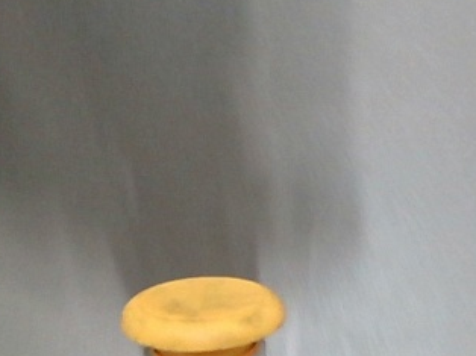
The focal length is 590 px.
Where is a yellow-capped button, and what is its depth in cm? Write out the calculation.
Pixel: (202, 312)
Opposite edges: (123, 318), (283, 311)
Size in the image = sqrt((283 - 123)^2 + (318 - 311)^2) = 160 px
Physical size: about 3.7 cm
Depth = focal length * physical size / size in the image = 590 * 3.7 / 160 = 13.6 cm
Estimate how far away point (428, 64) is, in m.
0.185
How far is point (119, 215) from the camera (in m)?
0.193
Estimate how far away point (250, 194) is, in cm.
19.1
